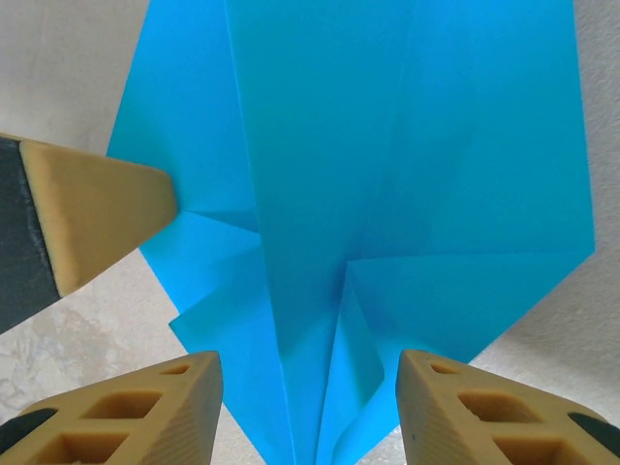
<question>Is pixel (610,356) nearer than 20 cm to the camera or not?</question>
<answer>Yes</answer>
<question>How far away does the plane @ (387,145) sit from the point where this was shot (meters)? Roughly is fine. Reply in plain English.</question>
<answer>Along the camera's viewing axis, the plane @ (387,145) is 0.11 m out.</answer>
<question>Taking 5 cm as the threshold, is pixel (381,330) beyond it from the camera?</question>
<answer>Yes</answer>
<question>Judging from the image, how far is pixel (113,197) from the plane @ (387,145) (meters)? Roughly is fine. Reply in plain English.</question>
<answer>The direct distance between pixel (113,197) and the plane @ (387,145) works out to 0.07 m.</answer>
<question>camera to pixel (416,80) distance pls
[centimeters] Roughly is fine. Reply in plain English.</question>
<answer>In this image, the depth of pixel (416,80) is roughly 10 cm.</answer>
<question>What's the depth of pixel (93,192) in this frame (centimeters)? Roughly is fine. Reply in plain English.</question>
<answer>In camera coordinates, pixel (93,192) has a depth of 9 cm.</answer>
